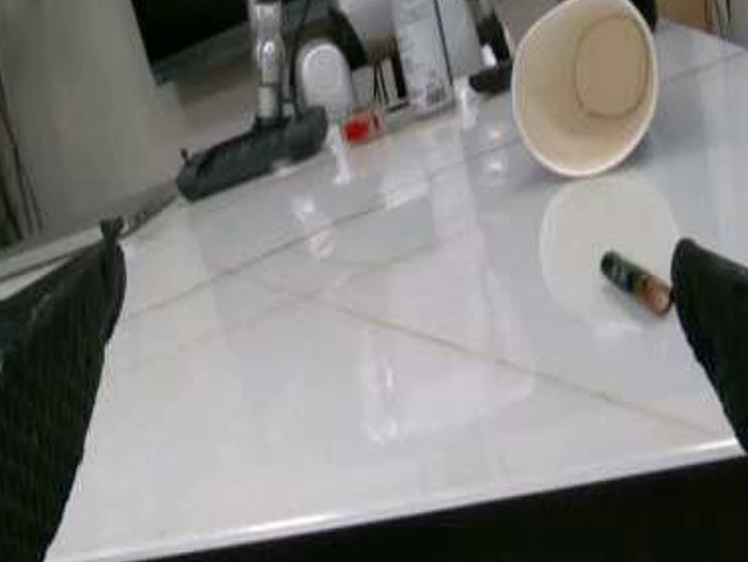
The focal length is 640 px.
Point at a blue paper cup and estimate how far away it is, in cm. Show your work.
Pixel: (588, 84)
Endpoints: (513, 84), (657, 84)
Size in the image = 657 - 513 = 144 px
True size ~ 8.6 cm
Depth = focal length * true size / size in the image = 640 * 8.6 / 144 = 38.2 cm
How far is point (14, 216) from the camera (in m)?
2.974
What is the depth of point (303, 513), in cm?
23.3
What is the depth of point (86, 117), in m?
2.935
